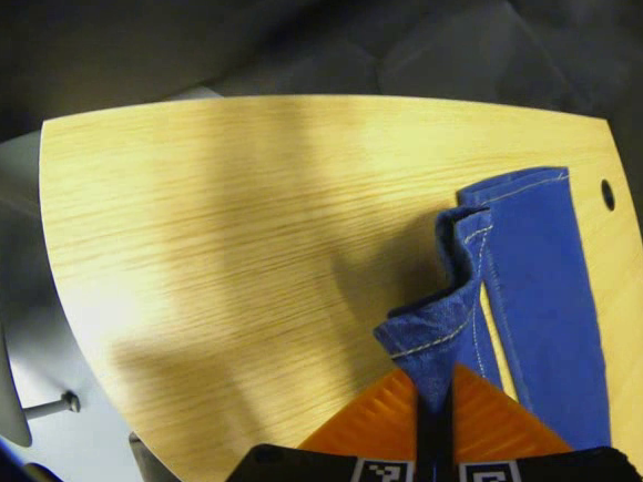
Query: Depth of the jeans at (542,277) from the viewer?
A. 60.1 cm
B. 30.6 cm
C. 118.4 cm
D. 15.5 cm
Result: B.
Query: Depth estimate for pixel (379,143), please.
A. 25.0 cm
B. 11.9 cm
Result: A.
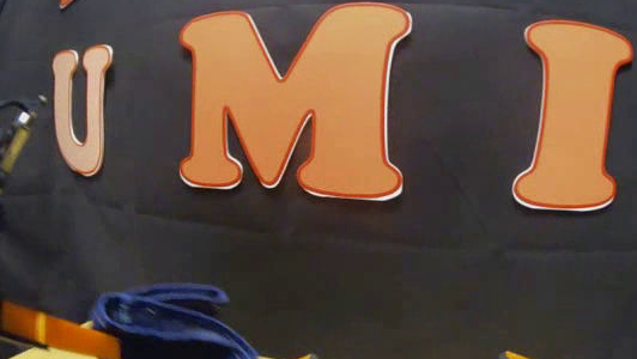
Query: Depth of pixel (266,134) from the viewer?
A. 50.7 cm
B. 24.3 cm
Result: A.
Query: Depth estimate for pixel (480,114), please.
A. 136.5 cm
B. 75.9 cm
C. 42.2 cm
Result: C.
